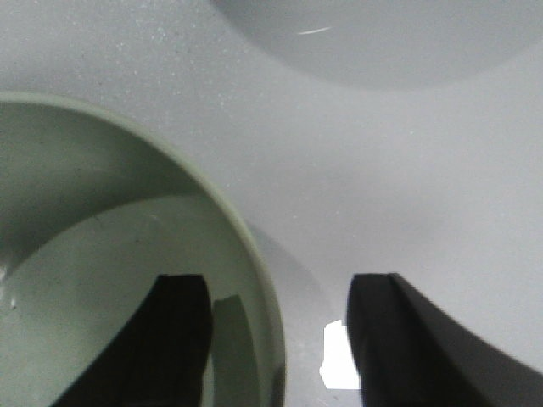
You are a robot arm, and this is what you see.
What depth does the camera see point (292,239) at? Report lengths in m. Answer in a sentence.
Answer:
Point (292,239) lies at roughly 0.165 m from the camera.
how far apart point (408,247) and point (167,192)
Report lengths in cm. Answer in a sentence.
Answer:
From point (408,247) to point (167,192) it is 9.6 cm.
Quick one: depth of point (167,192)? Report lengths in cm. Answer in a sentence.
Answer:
Point (167,192) has a depth from the camera of 15.9 cm.
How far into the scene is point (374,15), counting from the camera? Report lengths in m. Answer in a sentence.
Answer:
Measured from the camera, point (374,15) is 0.163 m away.
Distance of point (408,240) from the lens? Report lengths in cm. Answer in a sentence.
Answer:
Point (408,240) appears at a camera distance of 16.4 cm.
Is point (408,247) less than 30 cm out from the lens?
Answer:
Yep.
